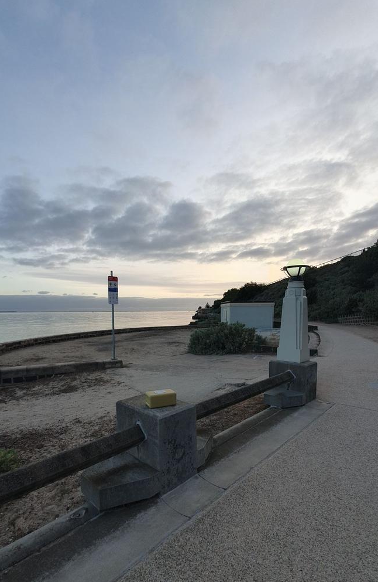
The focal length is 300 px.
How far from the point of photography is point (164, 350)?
13.6 meters

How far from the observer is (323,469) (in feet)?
9.38

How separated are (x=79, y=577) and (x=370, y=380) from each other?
660 centimetres

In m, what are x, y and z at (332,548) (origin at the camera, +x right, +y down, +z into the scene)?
(0.92, 1.66, 1.93)

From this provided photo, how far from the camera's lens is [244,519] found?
7.14ft

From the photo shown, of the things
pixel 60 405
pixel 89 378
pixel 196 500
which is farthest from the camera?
pixel 89 378

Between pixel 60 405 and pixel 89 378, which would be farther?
pixel 89 378

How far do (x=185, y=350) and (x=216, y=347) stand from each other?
5.79ft

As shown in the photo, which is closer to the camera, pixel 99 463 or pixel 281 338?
pixel 99 463

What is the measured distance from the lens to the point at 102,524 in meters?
2.14

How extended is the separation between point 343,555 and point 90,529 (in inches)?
65.6

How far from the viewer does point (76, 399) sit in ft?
20.6

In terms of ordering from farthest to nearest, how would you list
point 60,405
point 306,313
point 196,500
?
point 60,405, point 306,313, point 196,500

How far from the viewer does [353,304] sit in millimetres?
27026

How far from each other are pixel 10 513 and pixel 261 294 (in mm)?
53451

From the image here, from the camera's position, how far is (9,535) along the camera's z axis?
2.31 m

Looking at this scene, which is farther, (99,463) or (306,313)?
(306,313)

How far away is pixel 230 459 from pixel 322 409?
2219mm

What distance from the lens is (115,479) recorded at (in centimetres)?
233

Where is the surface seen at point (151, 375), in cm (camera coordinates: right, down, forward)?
(-101, 234, 822)

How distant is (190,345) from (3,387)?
7.01 metres

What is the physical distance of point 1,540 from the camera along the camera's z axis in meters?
2.26

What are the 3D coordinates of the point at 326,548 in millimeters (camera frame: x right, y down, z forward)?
(887, 1664, 1940)
